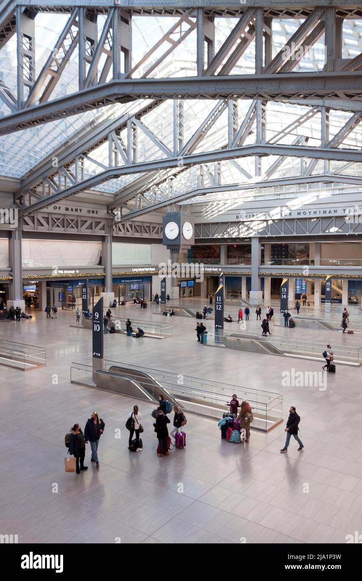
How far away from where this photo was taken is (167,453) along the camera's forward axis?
10.5 meters

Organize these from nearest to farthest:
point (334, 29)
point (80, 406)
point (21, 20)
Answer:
point (334, 29), point (21, 20), point (80, 406)

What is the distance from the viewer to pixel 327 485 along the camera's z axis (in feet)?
29.8

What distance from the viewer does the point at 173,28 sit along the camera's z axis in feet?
32.2

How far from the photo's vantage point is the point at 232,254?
57.8 metres

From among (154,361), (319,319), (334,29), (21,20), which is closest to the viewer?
(334,29)

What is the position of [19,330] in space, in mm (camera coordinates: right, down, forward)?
(-11157, 2793, 29203)

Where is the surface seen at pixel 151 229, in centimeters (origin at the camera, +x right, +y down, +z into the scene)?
(-355, -743, 5156)

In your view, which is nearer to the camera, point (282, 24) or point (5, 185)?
point (282, 24)

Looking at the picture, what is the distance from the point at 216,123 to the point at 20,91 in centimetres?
2474

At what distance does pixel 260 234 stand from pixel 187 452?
3940cm

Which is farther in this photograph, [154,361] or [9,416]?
[154,361]

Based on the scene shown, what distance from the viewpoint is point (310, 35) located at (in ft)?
28.0

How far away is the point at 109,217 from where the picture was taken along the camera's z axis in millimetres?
44406

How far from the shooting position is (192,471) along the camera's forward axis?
9.66 metres

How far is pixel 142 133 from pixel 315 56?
15769 millimetres

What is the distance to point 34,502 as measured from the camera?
833cm

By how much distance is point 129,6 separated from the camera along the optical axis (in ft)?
31.1

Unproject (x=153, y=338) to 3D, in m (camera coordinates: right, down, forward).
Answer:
(-1.83, 3.19, 27.84)

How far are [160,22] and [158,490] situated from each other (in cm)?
2078

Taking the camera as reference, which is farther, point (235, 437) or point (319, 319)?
point (319, 319)

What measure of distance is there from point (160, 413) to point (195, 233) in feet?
146

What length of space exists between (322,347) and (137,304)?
29.5m
